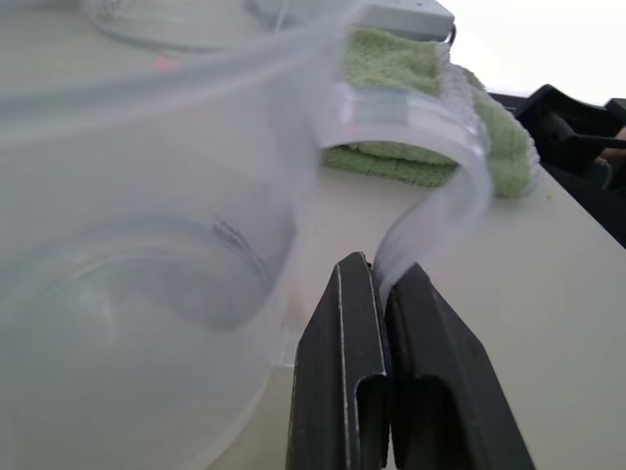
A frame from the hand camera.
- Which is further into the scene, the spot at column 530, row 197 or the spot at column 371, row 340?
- The spot at column 530, row 197.
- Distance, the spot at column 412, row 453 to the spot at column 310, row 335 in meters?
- 0.025 metres.
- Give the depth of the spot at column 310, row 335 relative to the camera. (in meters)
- 0.067 metres.
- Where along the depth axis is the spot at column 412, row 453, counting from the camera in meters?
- 0.062 metres.
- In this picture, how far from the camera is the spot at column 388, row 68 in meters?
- 0.258 metres.
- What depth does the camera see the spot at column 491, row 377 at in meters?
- 0.060 metres.
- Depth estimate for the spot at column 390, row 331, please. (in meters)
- 0.065 metres.
